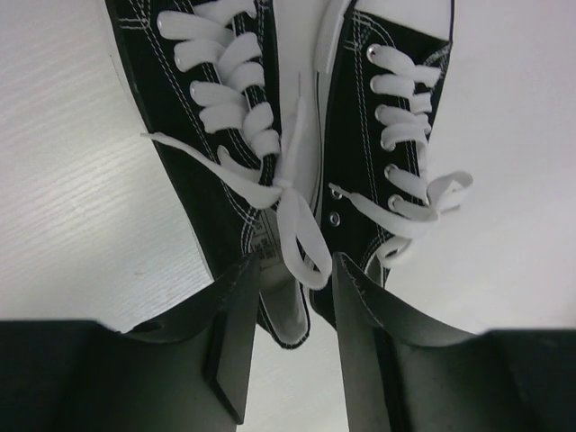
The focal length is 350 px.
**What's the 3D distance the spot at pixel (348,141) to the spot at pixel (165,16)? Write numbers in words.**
eleven centimetres

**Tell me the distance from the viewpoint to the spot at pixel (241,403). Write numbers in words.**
ten centimetres

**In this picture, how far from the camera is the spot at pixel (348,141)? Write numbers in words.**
twenty-one centimetres

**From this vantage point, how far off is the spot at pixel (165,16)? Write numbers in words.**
fifteen centimetres

